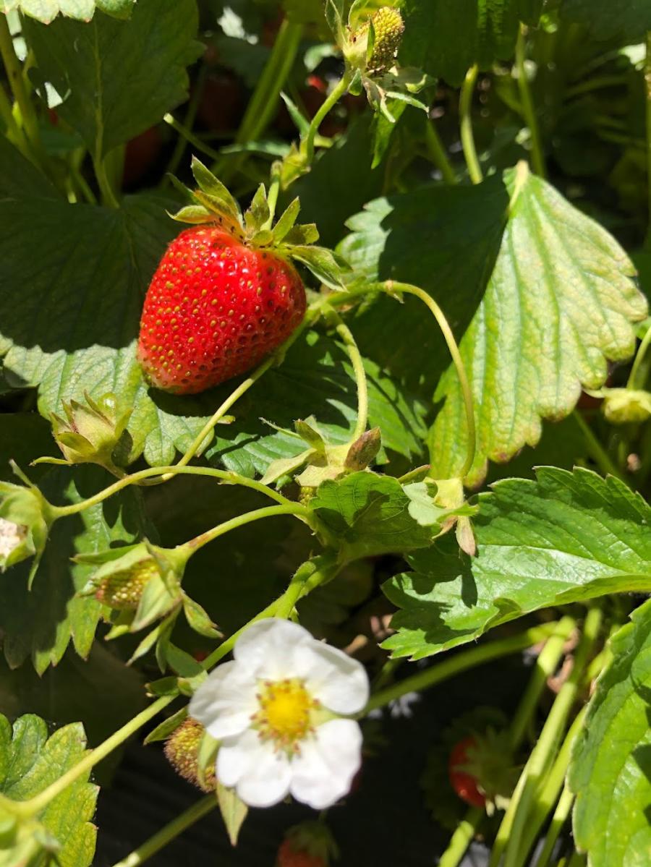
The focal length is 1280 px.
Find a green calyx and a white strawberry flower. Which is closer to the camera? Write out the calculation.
Green calyx: at (260, 225), depth: about 23.1 cm
White strawberry flower: at (283, 717), depth: about 20.1 cm
Comparison: 20.1 < 23.1
Closer: white strawberry flower
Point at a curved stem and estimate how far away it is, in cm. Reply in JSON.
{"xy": [171, 473], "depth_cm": 22.4}
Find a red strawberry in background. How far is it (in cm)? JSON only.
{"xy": [226, 290], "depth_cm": 23.2}
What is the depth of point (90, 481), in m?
0.258
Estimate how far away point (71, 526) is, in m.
0.257
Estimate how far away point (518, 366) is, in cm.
26.9
